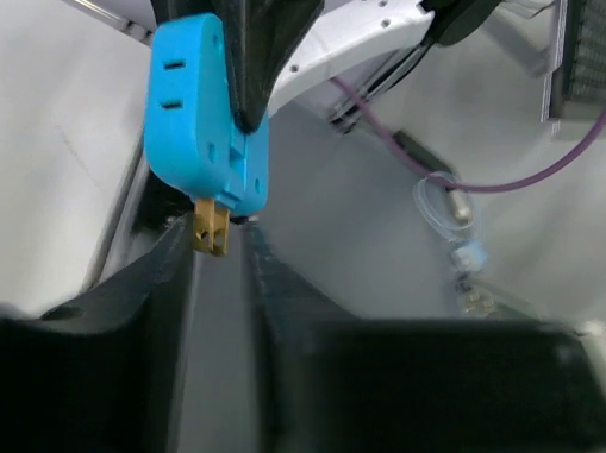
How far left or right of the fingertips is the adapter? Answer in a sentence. The left/right displacement of the adapter relative to the tool tip is 3 millimeters to the left.
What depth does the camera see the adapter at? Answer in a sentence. Judging by eye, the adapter is 133 millimeters from the camera.
